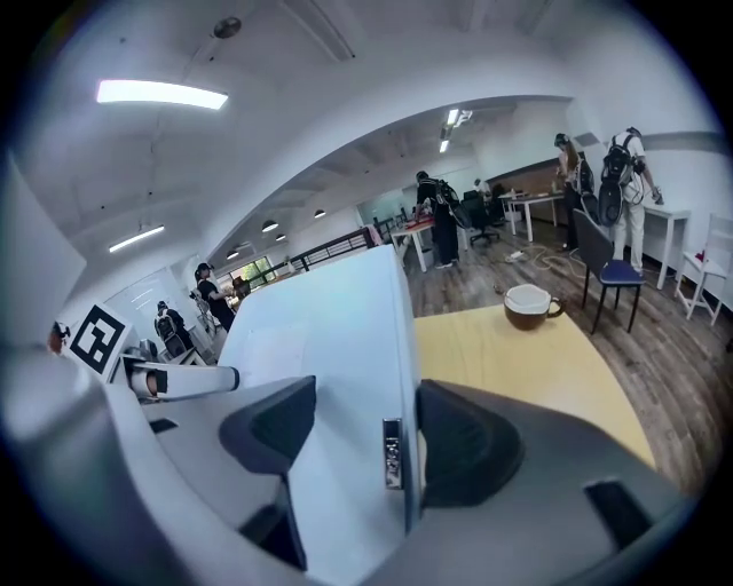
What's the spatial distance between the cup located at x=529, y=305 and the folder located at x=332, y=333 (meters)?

The straight-line distance between the cup located at x=529, y=305 and the folder located at x=332, y=333 is 0.40 m.

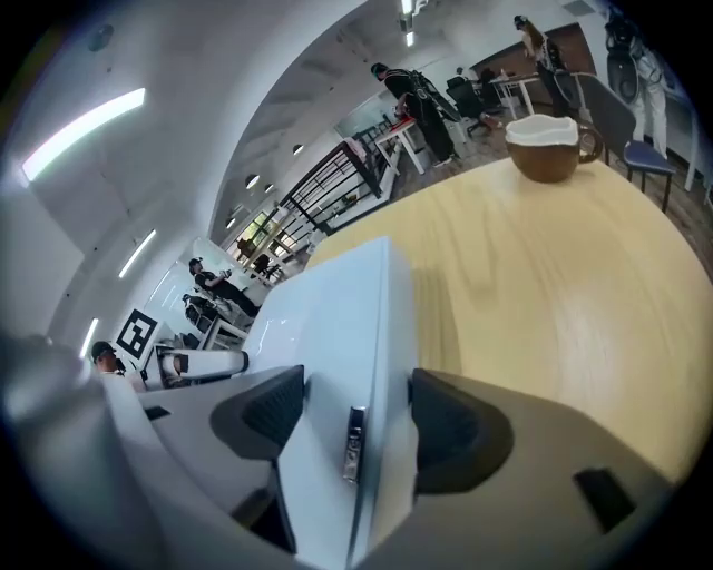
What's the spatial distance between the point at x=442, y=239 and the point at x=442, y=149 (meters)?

The straight-line distance between the point at x=442, y=239 and the point at x=442, y=149 is 2.66 m.

